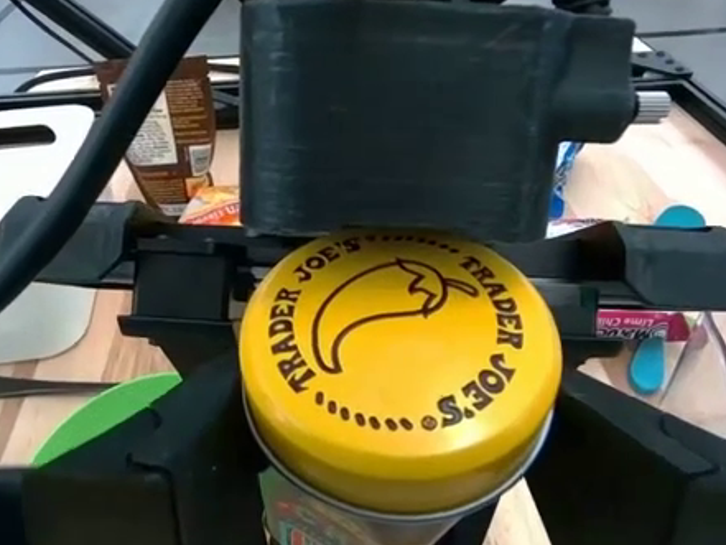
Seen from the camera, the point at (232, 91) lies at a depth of 56.4 cm.
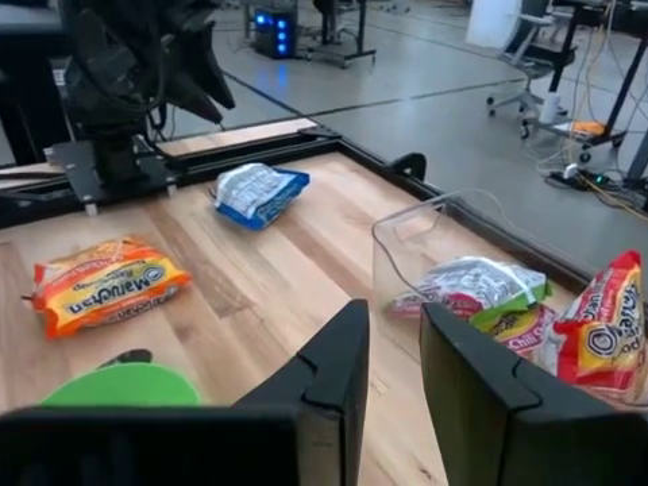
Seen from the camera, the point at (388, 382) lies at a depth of 38.9 cm.
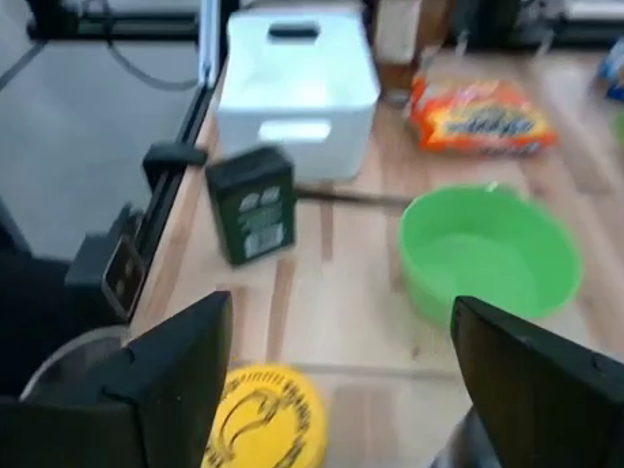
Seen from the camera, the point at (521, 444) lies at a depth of 7.9 cm.
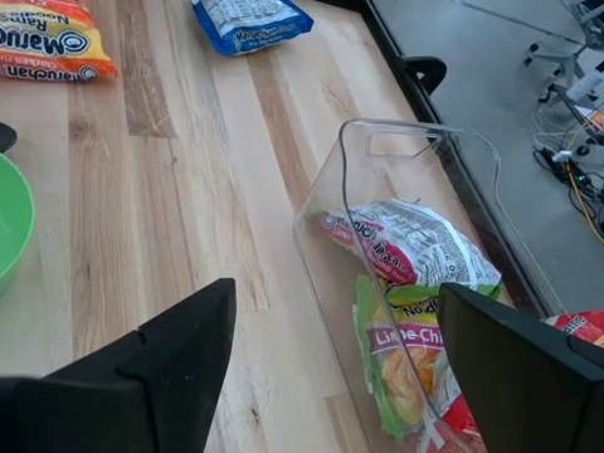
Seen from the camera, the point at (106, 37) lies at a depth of 38.6 cm.
